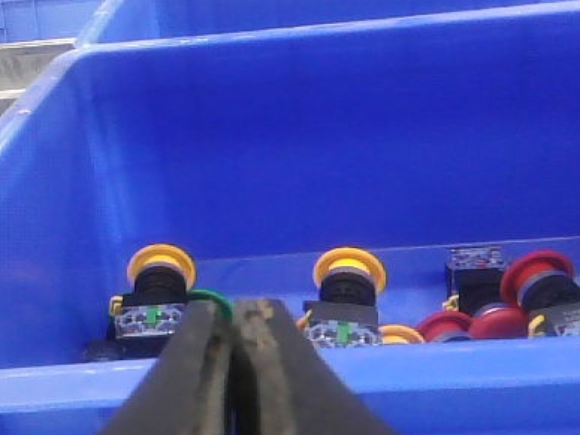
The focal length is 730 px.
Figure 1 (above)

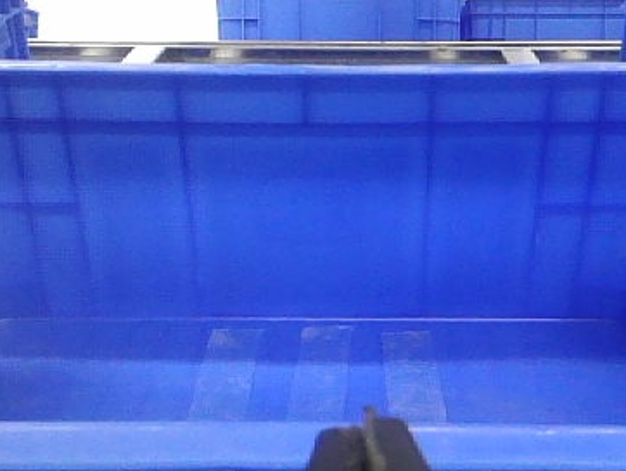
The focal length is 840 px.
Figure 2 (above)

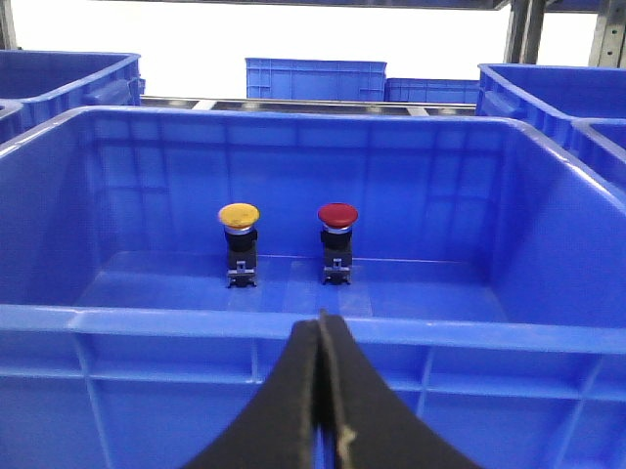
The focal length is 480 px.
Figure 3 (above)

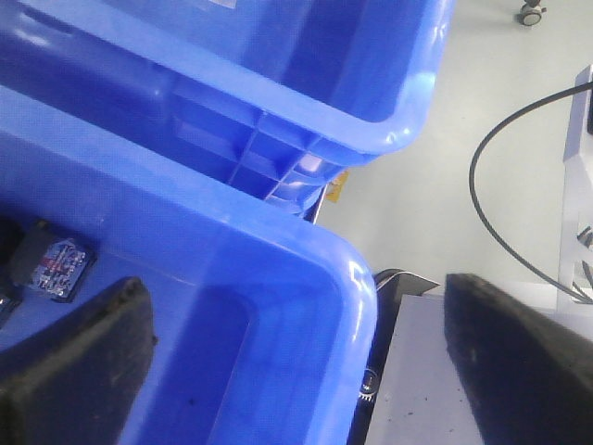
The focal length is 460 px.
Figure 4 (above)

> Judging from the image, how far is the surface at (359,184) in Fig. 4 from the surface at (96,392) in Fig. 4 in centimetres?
112.5 centimeters
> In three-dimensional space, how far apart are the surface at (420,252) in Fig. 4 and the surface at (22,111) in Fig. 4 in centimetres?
108.3 centimeters
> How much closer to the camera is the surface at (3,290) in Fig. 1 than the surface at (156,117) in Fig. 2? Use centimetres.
15.3 centimeters
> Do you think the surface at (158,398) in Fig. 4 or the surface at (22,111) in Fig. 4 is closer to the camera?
the surface at (22,111) in Fig. 4
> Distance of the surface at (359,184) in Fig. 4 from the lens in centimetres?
118.6 centimeters
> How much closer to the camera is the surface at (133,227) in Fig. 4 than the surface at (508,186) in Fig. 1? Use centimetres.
25.2 centimeters
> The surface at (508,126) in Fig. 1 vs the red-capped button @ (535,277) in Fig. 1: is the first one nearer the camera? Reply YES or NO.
NO
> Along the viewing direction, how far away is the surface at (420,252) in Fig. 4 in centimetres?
115.9 centimeters
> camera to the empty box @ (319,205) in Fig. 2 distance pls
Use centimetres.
46.3 centimeters
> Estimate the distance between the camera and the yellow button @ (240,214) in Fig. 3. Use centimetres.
42.8 centimeters
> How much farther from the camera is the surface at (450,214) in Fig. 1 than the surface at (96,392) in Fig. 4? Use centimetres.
41.4 centimeters
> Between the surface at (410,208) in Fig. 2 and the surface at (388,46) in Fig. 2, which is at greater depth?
the surface at (388,46) in Fig. 2
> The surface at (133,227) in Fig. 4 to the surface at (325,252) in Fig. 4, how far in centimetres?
10.8 centimeters
